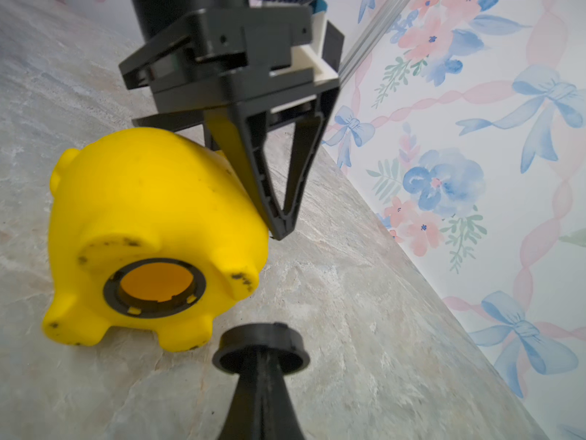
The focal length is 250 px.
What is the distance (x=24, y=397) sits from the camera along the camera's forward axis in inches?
3.70

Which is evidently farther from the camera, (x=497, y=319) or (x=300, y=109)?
(x=497, y=319)

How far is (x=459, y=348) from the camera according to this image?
472mm

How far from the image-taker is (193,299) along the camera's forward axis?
10.8cm

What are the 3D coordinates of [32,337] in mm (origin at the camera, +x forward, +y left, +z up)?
(105, 128, -54)

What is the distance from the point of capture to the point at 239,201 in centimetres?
11.5

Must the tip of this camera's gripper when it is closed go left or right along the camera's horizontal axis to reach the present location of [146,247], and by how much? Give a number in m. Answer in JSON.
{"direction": "left", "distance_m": 0.040}

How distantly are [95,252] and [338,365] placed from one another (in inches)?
9.05

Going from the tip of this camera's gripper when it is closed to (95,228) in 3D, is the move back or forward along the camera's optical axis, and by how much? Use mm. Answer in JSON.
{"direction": "back", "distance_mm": 20}

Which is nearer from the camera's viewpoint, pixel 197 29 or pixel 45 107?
pixel 197 29

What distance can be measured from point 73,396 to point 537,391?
70.4 cm

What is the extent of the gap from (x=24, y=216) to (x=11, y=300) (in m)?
0.05

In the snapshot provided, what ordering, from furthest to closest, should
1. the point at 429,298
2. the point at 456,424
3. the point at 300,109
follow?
the point at 429,298, the point at 456,424, the point at 300,109

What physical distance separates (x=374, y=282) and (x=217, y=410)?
12.22 inches

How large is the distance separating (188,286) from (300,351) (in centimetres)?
5.8

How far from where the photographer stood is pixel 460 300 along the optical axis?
0.58 metres

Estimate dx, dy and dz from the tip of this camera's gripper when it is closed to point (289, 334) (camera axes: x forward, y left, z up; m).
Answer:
(-0.010, -0.010, 0.014)

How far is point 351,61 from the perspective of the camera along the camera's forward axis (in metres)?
0.75

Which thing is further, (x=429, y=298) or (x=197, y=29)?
(x=429, y=298)

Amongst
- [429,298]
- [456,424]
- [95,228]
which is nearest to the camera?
[95,228]

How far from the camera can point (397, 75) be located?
686 mm

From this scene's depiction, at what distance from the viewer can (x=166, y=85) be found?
0.343 feet

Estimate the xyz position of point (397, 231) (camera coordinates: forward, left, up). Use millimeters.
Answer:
(663, -260, -27)

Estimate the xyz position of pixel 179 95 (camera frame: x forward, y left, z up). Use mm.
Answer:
(101, 49, 50)

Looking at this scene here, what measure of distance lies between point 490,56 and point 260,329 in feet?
2.43

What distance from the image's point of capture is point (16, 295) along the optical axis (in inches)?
4.32

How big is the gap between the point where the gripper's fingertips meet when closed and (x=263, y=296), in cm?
13.5
